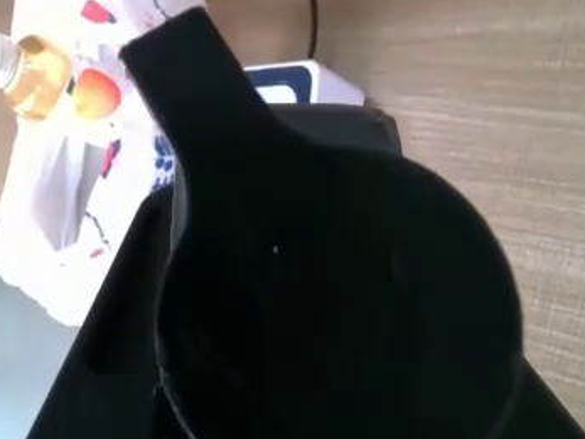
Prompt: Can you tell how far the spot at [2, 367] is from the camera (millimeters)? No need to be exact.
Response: 1792 millimeters

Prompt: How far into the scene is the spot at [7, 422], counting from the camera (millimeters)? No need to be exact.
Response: 1708 millimeters

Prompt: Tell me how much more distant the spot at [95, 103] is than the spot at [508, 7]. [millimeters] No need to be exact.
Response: 60 millimeters

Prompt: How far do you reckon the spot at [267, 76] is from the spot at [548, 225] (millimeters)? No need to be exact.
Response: 190 millimeters

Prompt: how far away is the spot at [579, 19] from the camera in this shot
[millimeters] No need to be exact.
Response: 339 millimeters

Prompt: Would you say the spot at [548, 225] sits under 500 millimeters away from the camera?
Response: yes

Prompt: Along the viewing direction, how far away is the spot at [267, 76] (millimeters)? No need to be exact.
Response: 364 millimeters

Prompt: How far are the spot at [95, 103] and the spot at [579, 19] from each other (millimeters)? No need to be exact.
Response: 331 millimeters

